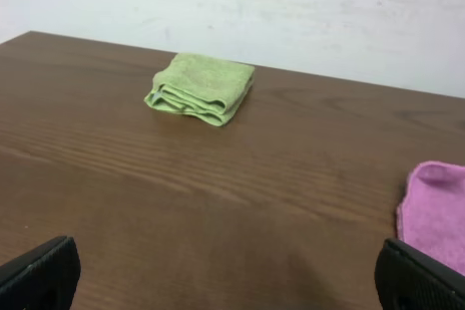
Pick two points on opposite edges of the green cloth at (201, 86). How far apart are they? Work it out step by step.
True size ~ 13.0 cm
Edge pixels: (155, 74), (241, 98)
Size in the image = sqrt((241 - 155)**2 + (98 - 74)**2) = 89 px
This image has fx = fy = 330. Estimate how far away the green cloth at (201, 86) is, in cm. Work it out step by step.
Depth = focal length * true size / size in the image = 330 * 13.0 / 89 = 48.2 cm
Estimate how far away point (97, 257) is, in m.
0.27
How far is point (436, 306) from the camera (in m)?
0.07
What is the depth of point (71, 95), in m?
0.48
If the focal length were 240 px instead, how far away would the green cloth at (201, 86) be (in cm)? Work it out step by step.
Depth = focal length * true size / size in the image = 240 * 13.0 / 89 = 35.1 cm
